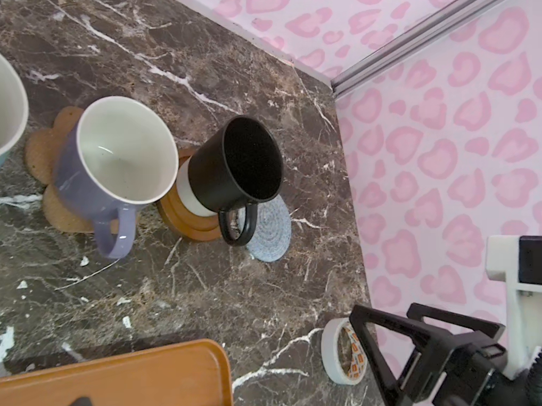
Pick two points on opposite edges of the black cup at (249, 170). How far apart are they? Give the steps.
Real size ≈ 10.3 cm
Endpoints: (208, 208), (277, 146)
Size in the image = √((277 - 208)² + (208 - 146)²) = 93 px
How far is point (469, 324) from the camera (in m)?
0.321
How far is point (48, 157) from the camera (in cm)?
33.3
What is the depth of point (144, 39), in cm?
45.1
